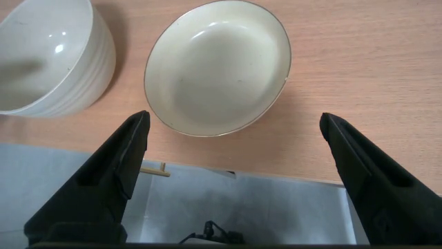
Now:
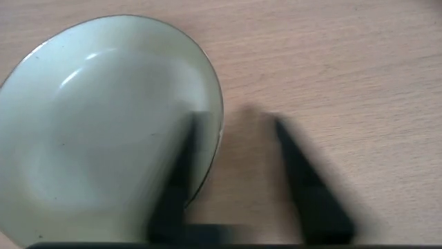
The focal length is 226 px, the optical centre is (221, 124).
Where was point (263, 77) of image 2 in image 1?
[324, 51]
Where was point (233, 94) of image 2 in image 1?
[298, 61]
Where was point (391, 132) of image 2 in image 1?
[418, 101]
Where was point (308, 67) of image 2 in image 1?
[361, 47]
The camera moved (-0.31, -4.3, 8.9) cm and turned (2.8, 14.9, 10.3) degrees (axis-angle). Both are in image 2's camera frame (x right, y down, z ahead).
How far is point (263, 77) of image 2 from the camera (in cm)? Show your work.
Match in image 1: (324, 51)
Lens distortion: small
Corrected for the turn = (324, 51) rotated by (-2.8, -14.9, -10.3) degrees = (246, 57)
Shift in y = 57 - 77 = -20 px
Pixels from centre = 57 - 124 = -67 px
Depth = (focal length × move down - pixels from centre × move ahead) / shift = (226 × (-4.3) - (-67) × 8.9) / (-20) = (-971.8 - (-596.3)) / (-20) = -375.5 / (-20) = 18.8 cm
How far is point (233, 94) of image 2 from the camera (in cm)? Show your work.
Match in image 1: (298, 61)
Lens distortion: small
Corrected for the turn = (298, 61) rotated by (-2.8, -14.9, -10.3) degrees = (226, 68)
Shift in y = 68 - 94 = -26 px
Pixels from centre = 68 - 124 = -56 px
Depth = (focal length × move down - pixels from centre × move ahead) / shift = (226 × (-4.3) - (-56) × 8.9) / (-26) = (-971.8 - (-498.4)) / (-26) = -473.4 / (-26) = 18.2 cm
